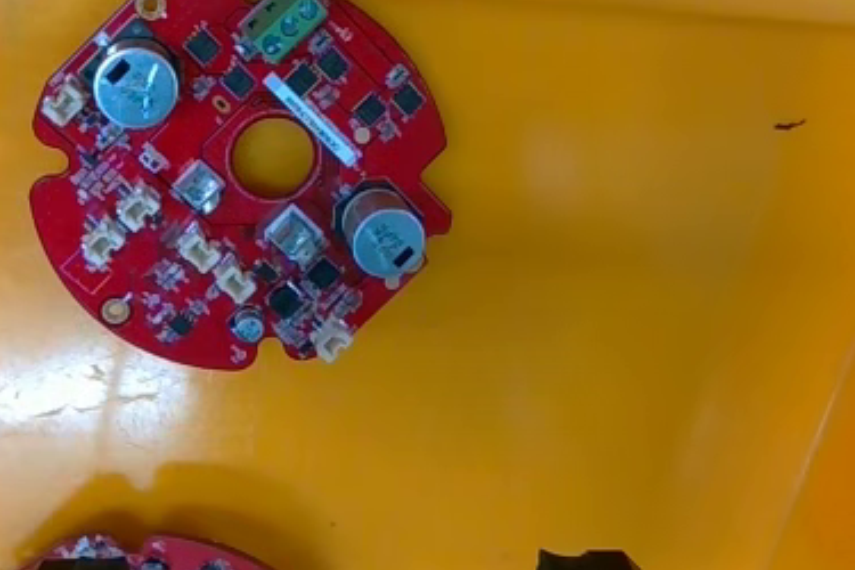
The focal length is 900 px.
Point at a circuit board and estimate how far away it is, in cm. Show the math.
Location: (151, 215)
Edge pixels: (231, 369), (250, 5)
Size in pixels = sqrt((250 - 231)^2 + (369 - 5)^2) = 364 px
Actual size ≈ 8.5 cm
Distance = focal length * actual size / size in pixels = 900 * 8.5 / 364 = 21.0 cm
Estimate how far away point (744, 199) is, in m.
0.23
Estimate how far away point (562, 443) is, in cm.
25.4
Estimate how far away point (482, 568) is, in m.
0.27
